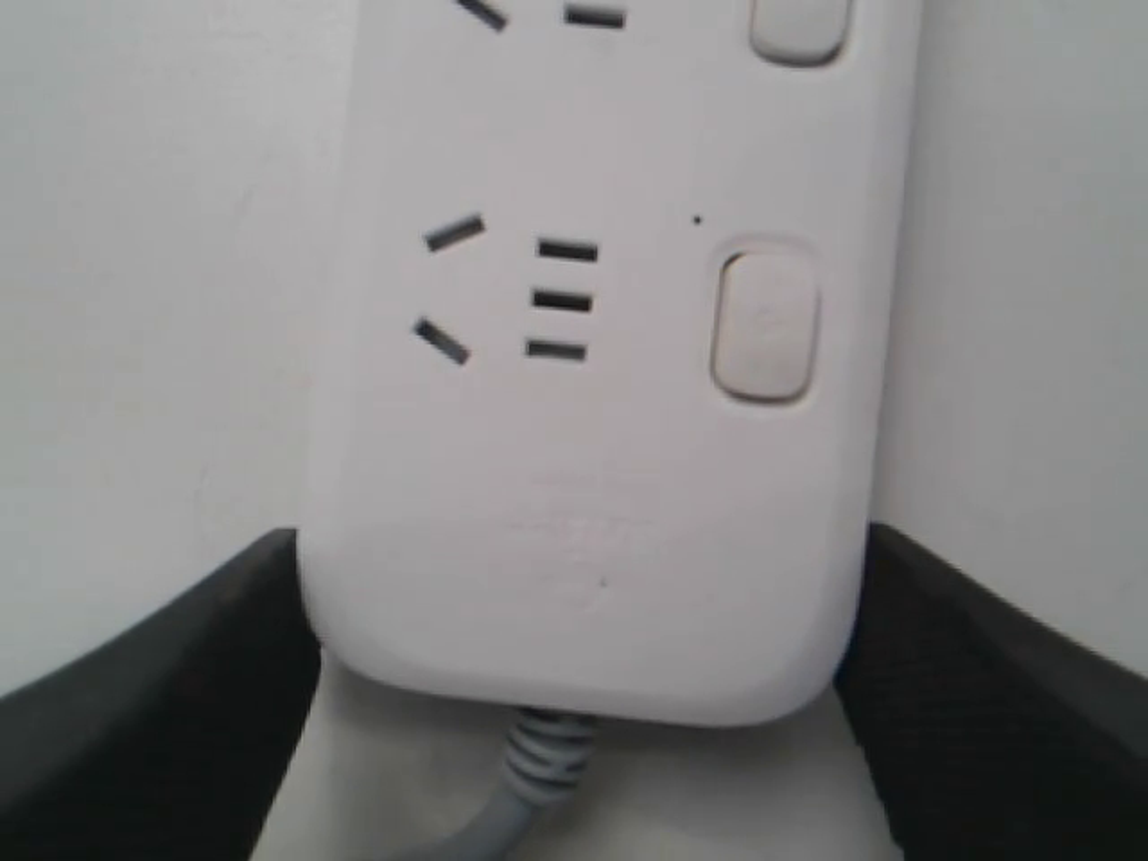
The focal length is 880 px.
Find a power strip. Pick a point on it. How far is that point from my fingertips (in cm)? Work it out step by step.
Where the fingertips would meet: pixel (583, 625), depth: about 12.0 cm
Power strip: pixel (600, 395), depth: about 10.6 cm
Ahead = object depth - fingertip depth = 10.6 - 12.0 = -1.4 cm
Right of the fingertips: about 0.2 cm
Down from the fingertips: about -3.1 cm
Straight-line distance = sqrt(ahead^2 + right^2 + down^2) = sqrt((-1.4)^2 + 0.2^2 + (-3.1)^2) = 3.4 cm
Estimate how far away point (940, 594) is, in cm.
9.6
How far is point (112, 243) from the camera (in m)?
0.141
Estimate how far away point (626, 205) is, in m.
0.107
